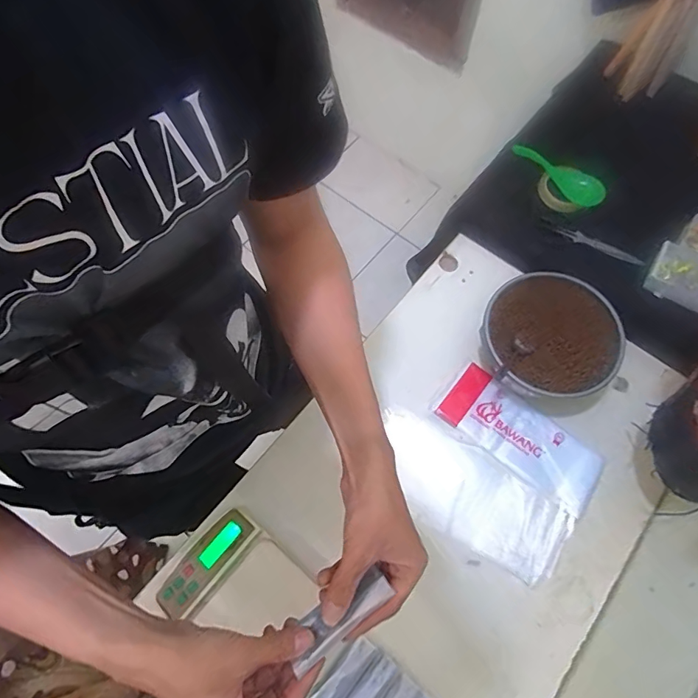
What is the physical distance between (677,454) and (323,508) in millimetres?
468

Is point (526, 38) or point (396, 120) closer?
point (526, 38)

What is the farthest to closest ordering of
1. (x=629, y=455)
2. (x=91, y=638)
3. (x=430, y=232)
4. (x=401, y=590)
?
(x=430, y=232)
(x=629, y=455)
(x=401, y=590)
(x=91, y=638)

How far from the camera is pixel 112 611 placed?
0.35m

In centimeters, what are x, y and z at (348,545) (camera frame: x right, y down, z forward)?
(-0.1, 16.4, 38.6)

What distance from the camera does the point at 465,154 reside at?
159.8 centimetres

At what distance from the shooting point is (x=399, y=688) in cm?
58.0

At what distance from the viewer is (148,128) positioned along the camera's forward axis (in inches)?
8.29

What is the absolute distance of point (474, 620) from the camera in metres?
0.62

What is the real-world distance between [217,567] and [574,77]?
4.424 ft

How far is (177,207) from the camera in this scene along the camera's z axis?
0.24m

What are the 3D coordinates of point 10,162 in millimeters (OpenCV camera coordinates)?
(-141, -78, 192)

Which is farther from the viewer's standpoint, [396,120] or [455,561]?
[396,120]

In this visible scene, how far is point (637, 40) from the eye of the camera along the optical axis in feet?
3.12

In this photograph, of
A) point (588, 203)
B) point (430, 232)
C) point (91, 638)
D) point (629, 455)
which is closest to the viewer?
point (91, 638)

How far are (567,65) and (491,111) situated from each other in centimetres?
31.5

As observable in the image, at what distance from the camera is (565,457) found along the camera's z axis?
0.70m

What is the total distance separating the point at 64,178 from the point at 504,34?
1491mm

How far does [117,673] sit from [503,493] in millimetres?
525

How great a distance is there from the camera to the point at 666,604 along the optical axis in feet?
1.84

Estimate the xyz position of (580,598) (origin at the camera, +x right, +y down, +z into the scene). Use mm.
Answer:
(317, 343, 636)

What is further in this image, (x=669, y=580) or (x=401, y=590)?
(x=669, y=580)

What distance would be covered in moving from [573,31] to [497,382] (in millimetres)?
942
